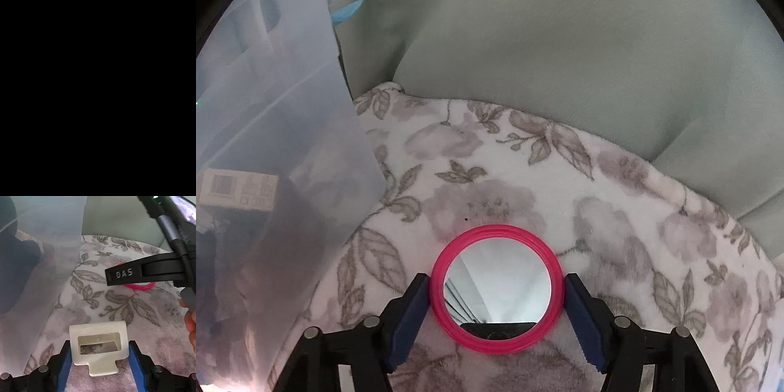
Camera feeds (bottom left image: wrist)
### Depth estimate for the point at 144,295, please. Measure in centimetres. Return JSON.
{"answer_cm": 18.8}

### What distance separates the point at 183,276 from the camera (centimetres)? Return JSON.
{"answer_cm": 7.8}

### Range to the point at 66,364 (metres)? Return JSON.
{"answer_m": 0.081}

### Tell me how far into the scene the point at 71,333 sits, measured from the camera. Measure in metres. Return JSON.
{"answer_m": 0.106}

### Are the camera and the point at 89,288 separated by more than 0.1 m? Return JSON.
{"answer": true}

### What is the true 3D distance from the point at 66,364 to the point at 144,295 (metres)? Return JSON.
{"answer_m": 0.148}

